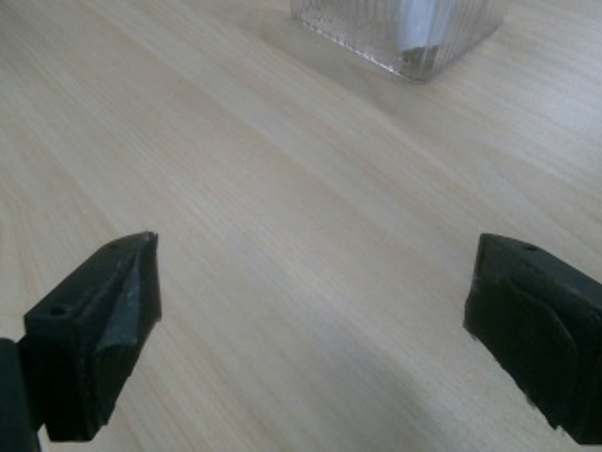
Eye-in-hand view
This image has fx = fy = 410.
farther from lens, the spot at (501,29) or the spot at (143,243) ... the spot at (501,29)
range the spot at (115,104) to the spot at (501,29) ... 22 centimetres
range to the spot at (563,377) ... 7 centimetres
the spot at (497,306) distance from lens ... 9 centimetres
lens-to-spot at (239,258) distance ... 16 centimetres
